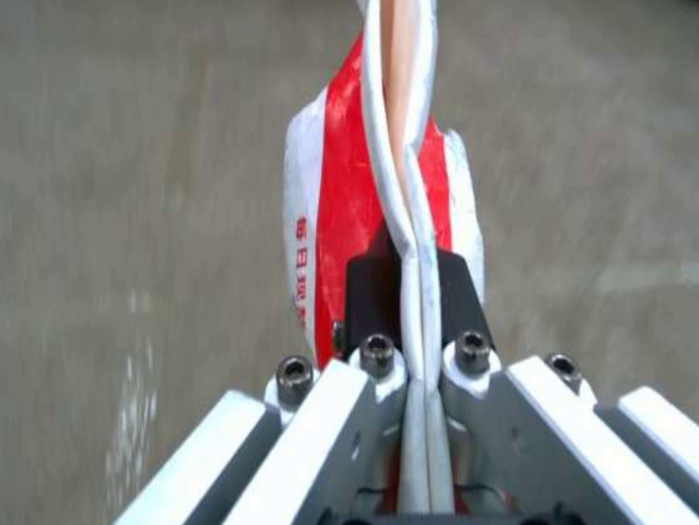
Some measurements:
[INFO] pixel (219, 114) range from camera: 35.5 inches.
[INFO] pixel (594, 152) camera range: 38.3 inches.
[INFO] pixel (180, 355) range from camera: 21.4 inches.
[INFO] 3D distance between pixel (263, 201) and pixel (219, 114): 10.3 inches.
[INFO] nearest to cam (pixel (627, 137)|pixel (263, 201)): Pixel (263, 201).
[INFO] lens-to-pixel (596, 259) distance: 29.1 inches.
